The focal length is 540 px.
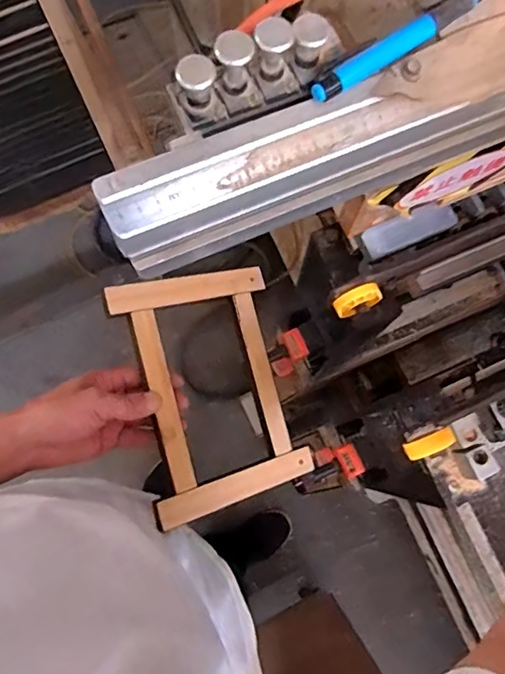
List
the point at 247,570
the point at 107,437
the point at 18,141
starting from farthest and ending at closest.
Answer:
the point at 247,570, the point at 18,141, the point at 107,437

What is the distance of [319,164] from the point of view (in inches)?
11.66

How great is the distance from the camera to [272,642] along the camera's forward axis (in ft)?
4.096

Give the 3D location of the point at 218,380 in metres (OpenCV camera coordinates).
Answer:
(-0.094, 0.122, 1.536)

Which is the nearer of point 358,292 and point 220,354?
point 358,292

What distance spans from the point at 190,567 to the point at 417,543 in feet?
3.408

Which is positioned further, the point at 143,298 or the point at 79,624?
the point at 143,298

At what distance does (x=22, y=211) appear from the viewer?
894 millimetres

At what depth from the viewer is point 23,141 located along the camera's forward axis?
0.748 metres

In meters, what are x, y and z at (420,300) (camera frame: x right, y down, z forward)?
(0.319, -0.069, 1.008)

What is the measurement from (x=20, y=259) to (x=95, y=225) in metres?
0.245

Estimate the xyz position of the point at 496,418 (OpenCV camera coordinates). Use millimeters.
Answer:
(293, 97, 638)

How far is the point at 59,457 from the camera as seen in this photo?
0.507 metres

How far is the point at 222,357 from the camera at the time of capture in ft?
5.017

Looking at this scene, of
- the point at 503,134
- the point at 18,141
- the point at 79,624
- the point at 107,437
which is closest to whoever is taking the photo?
the point at 79,624

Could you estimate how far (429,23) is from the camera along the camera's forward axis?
0.943ft

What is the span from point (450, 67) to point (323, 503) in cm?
136.8

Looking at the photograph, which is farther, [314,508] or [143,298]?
[314,508]

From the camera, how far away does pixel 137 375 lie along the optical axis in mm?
543

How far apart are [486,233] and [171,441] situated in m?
0.398

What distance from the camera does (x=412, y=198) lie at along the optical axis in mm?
417

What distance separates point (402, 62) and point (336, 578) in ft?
4.766

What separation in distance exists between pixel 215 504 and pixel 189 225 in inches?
13.07
